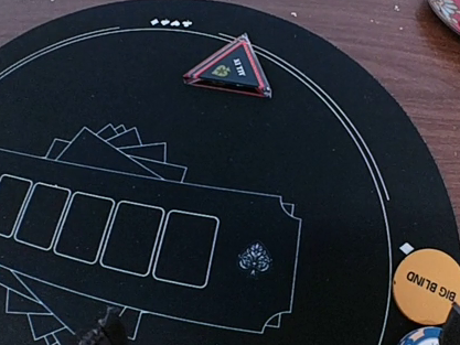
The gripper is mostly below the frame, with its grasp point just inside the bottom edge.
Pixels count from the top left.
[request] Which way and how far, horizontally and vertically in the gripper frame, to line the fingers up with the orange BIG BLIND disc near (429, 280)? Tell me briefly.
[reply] Move 8.7cm right and 7.4cm down.
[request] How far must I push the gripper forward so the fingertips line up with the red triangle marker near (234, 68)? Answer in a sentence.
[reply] The approach-axis offset between the TCP and the red triangle marker near (234, 68) is 22.4cm.
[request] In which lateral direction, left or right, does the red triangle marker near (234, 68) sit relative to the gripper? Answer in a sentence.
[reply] To grasp the red triangle marker near (234, 68), the jaws have to slide left.
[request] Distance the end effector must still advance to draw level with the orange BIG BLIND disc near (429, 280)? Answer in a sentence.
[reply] The fingertips would draw level with the orange BIG BLIND disc near (429, 280) after a forward move of 8.9cm.
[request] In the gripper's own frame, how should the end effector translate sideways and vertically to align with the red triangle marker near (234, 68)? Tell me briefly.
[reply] You'd move 4.0cm left and 2.0cm up.
